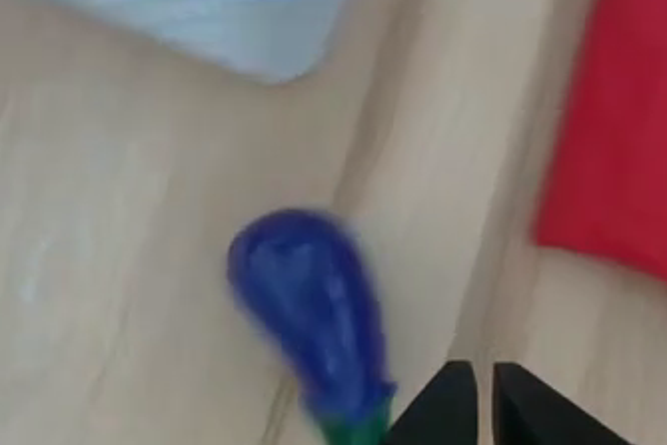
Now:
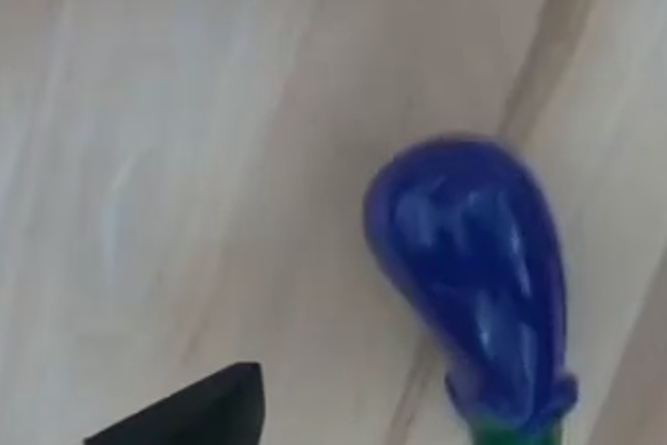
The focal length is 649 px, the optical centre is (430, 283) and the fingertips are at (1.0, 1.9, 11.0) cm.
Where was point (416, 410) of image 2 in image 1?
[282, 422]
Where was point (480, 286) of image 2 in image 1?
[314, 314]
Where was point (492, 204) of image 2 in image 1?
[319, 255]
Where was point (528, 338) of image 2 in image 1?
[351, 352]
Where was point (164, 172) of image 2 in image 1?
[77, 240]
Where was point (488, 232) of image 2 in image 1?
[317, 275]
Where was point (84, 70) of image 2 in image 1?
[16, 166]
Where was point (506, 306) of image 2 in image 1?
[334, 328]
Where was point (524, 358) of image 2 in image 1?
[350, 368]
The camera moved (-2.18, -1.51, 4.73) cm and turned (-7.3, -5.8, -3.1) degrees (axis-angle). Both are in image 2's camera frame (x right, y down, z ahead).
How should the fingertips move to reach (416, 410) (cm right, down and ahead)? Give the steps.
In image 1: (282, 422)
Lens distortion: small
Without the rotation = (282, 422) rotated by (7.3, 5.8, 3.1) degrees = (347, 330)
Shift in y = 330 − 410 = -80 px
Pixels from centre = 330 − 283 = 47 px
Depth = (focal length × move down − pixels from centre × move ahead) ÷ shift = (649 × (-1.51) − 47 × 4.73) ÷ (-80) = (-979.99 − 222.31) ÷ (-80) = -1202.3 ÷ (-80) = 15.0 cm
Right of the camera = (x − centre x) × depth ÷ focal length = (416 − 430) × 15.0 ÷ 649 = -0.3 cm
Down from the camera = (y − centre y) × depth ÷ focal length = (410 − 283) × 15.0 ÷ 649 = 2.9 cm
From the fingertips = (right, down, depth) − fingertips = (-0.3, 2.9, 15.0) − (1.0, 1.9, 11.0) = (-1.3, 1.0, 4.0) cm
If I closed now, would that point be between the fingertips? no
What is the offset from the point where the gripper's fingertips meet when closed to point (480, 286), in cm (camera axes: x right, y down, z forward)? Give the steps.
In image 1: (314, 314)
Lens distortion: small
Without the rotation = (314, 314) rotated by (7.3, 5.8, 3.1) degrees = (381, 227)
Shift in x = 381 − 480 = -99 px
Pixels from centre = 381 − 430 = -49 px
Depth = (focal length × move right − pixels from centre × move ahead) ÷ shift = (649 × (-2.18) − (-49) × 4.73) ÷ (-99) = (-1414.82 − (-231.77)) ÷ (-99) = -1183.05 ÷ (-99) = 11.9 cm
Right of the camera = (x − centre x) × depth ÷ focal length = (480 − 430) × 11.9 ÷ 649 = 0.9 cm
Down from the camera = (y − centre y) × depth ÷ focal length = (286 − 283) × 11.9 ÷ 649 = 0.1 cm
From the fingertips = (right, down, depth) − fingertips = (0.9, 0.1, 11.9) − (1.0, 1.9, 11.0) = (-0.1, -1.8, 0.9) cm
If I closed now, would that point be between the fingertips? no
